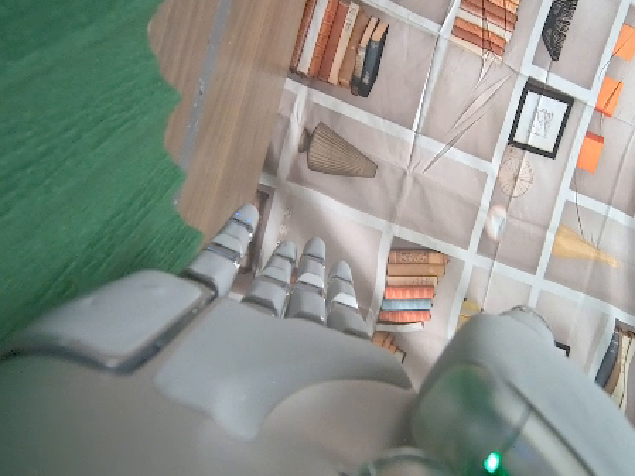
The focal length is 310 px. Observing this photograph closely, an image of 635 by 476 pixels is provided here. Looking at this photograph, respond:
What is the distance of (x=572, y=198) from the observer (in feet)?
1.731

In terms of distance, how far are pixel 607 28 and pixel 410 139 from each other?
40.4 cm

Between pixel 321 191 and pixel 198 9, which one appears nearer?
pixel 198 9

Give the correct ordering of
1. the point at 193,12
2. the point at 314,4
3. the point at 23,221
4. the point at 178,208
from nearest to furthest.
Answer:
the point at 23,221
the point at 193,12
the point at 178,208
the point at 314,4

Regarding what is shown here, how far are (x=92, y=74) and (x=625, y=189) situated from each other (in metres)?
0.766

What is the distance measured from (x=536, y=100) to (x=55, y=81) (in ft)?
2.120

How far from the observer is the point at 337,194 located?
52.6 centimetres

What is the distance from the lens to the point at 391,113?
0.523m

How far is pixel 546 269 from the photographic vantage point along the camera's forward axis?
53.3cm

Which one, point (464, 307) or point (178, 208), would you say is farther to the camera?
point (464, 307)

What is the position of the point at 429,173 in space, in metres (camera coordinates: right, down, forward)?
(0.194, -0.103, 0.527)

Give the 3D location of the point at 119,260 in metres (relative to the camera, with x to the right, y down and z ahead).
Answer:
(-0.105, 0.012, 0.182)

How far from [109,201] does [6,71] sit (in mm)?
89

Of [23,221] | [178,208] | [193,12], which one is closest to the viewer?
[23,221]

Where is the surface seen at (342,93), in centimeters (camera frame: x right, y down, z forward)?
(4.5, -22.0, 52.2)

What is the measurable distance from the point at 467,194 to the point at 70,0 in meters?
0.538

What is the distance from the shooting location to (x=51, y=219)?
0.459 ft

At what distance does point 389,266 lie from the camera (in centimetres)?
53.1

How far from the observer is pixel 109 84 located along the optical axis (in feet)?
0.499

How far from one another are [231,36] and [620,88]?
672 mm

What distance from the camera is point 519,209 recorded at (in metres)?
0.529

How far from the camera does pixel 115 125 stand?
15.2cm
